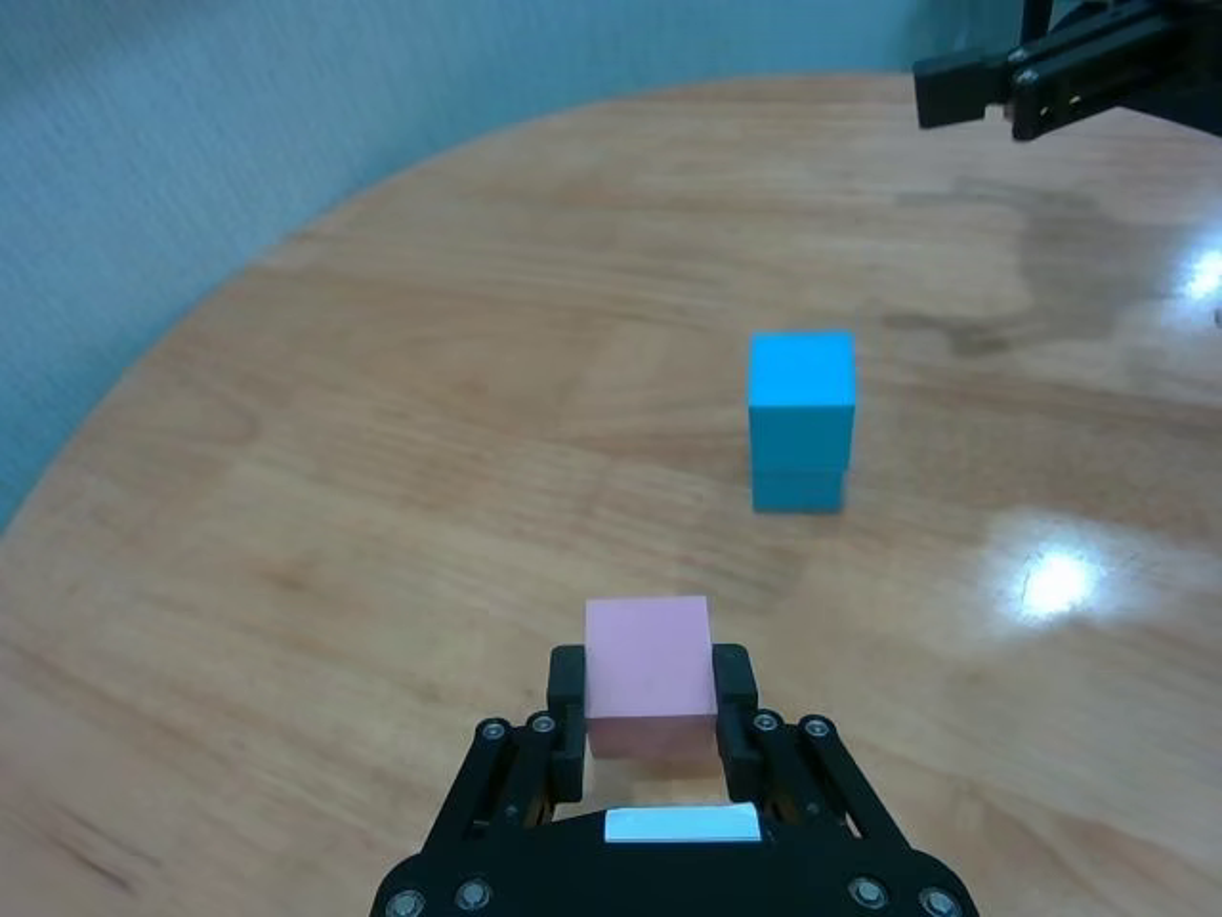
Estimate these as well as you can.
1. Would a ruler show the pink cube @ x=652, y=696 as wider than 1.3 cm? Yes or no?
Yes.
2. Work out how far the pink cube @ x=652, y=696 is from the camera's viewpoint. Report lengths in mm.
Approx. 170 mm.
